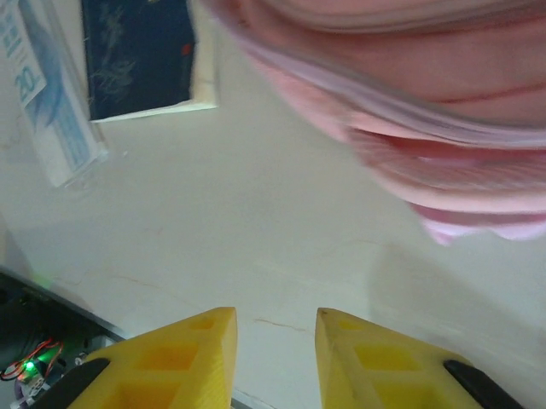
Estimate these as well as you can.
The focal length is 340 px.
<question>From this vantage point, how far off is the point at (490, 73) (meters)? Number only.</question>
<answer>0.124</answer>
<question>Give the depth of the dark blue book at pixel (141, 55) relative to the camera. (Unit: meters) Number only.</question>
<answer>0.251</answer>
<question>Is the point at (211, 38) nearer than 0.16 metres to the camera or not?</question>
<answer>No</answer>
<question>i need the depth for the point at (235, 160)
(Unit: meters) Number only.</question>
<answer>0.239</answer>
